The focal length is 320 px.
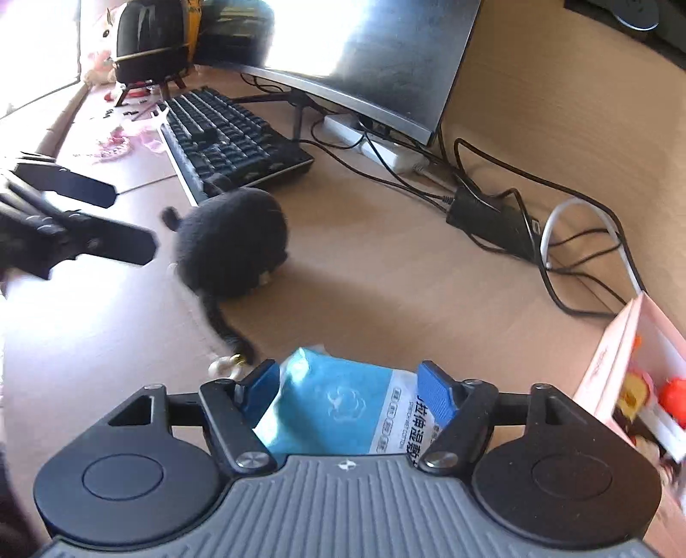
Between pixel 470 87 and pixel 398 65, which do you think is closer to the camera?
pixel 398 65

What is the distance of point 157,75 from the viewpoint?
50.7 centimetres

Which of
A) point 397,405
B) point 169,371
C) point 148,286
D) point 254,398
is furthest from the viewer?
point 148,286

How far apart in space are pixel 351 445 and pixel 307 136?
0.467 m

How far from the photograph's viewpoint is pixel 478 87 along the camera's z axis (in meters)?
0.336

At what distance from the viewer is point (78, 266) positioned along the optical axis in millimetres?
228

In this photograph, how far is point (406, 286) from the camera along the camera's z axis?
0.275 metres

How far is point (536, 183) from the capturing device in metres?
0.336

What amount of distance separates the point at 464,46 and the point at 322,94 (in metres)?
0.210

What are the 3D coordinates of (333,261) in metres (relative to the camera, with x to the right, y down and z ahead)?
(-0.015, -0.027, 0.282)

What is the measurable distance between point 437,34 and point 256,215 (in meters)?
0.237

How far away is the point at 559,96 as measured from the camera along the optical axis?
0.852ft

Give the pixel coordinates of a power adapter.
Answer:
(489, 219)

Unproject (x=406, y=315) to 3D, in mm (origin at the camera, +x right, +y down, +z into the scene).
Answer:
(43, 18, 253)

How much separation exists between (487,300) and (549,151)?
20.5 cm

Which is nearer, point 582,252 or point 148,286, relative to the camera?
point 148,286

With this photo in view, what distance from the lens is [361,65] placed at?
0.302 meters

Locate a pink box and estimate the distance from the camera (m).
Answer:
(622, 365), 0.159 m

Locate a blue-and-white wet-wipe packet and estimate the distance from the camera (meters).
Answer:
[339,407], 0.127 meters

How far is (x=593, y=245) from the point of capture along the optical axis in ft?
0.988
